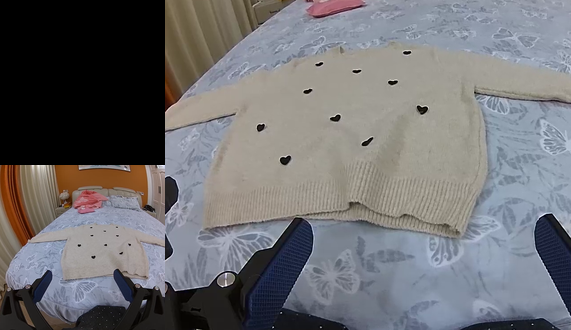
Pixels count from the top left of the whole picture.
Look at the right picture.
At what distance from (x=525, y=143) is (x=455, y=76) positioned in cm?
23.2

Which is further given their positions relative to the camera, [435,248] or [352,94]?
[352,94]

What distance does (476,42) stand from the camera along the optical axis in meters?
0.660

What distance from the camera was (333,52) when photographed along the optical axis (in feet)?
2.398

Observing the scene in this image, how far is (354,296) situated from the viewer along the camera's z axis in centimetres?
28.4

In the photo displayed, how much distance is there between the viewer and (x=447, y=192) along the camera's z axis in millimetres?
341

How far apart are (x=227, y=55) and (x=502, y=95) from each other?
3.369 feet

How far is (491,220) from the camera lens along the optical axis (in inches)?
12.22

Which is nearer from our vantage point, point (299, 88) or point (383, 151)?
point (383, 151)

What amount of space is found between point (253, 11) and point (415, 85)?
2.034 meters

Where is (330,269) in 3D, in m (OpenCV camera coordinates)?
(-0.048, 0.122, 0.311)

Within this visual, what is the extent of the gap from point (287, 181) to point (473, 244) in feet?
0.919

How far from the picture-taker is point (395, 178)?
0.374m

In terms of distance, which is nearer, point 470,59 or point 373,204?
point 373,204

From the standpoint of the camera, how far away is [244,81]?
2.351 ft

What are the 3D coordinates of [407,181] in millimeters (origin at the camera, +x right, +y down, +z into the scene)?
(52, 22, 366)

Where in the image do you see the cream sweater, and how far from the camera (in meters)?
(343, 129), 0.479 meters

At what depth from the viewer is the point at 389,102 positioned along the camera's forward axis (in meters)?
0.515
